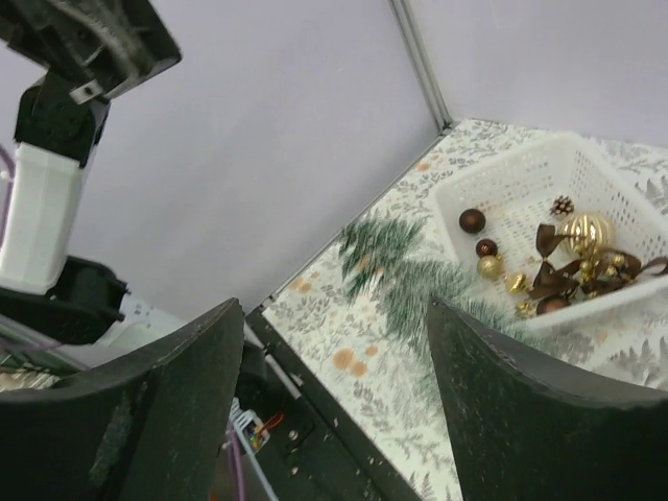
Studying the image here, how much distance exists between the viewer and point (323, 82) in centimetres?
88.2

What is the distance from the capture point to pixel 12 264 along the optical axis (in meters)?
0.41

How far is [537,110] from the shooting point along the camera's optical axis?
33.52 inches

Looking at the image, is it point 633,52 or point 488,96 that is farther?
point 488,96

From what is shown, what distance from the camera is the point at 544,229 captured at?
1.934 feet

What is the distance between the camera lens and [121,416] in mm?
66

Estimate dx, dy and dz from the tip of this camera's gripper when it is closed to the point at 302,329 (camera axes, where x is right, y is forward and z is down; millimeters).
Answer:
(-71, 677, 131)

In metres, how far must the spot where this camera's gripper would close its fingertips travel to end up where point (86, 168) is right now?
0.36

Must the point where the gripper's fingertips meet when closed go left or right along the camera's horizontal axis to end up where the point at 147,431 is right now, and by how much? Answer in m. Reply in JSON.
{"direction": "left", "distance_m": 0.033}

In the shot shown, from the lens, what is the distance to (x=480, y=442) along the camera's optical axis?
0.308 ft

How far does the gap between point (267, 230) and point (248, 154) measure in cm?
17.9

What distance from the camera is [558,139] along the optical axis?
27.04 inches

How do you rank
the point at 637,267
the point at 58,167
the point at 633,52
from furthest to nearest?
the point at 633,52 > the point at 637,267 > the point at 58,167

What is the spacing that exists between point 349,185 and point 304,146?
0.534ft

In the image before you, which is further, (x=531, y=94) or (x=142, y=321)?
(x=531, y=94)

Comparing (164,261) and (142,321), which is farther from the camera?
(164,261)

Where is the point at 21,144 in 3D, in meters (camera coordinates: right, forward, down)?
(-0.280, 0.357, -0.098)

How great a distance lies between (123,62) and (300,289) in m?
0.71

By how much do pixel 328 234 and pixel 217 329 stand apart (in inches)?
36.62

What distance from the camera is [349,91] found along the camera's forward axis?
3.032 ft

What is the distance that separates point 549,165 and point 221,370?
0.75 metres

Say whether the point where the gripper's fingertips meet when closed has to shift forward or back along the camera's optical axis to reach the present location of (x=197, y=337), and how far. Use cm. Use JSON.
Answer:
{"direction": "back", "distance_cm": 4.7}

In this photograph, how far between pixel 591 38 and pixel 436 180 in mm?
379

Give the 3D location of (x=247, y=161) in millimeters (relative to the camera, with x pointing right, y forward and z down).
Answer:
(-190, 859, -197)

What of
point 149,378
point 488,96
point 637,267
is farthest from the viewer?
point 488,96

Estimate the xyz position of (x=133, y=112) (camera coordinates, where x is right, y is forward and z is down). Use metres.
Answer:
(-0.360, 0.711, -0.250)

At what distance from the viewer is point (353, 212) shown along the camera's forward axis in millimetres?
1061
